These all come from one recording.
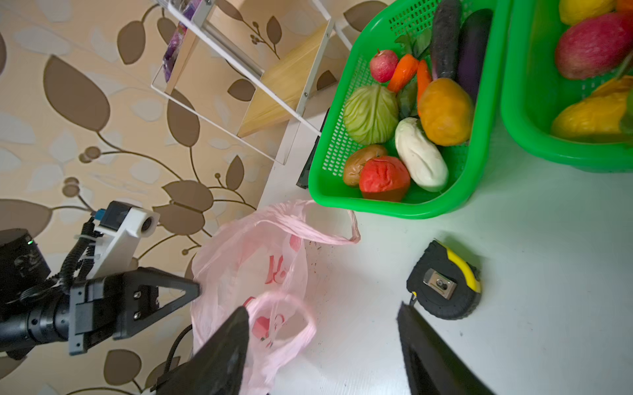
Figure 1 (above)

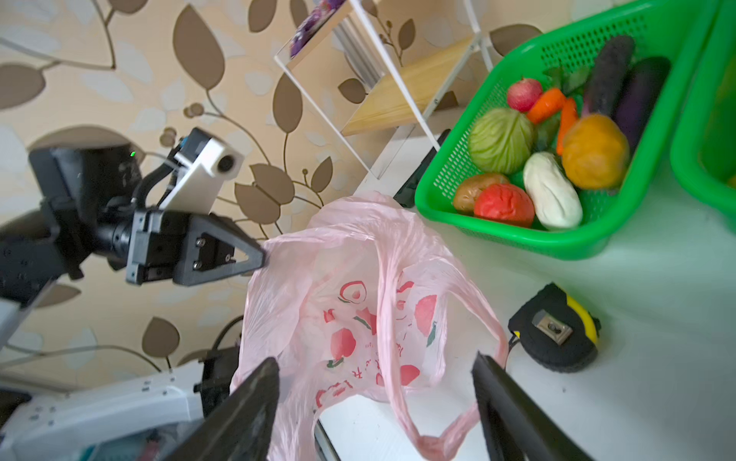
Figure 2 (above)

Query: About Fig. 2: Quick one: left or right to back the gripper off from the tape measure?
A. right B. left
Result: B.
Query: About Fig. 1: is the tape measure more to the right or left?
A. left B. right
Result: B.
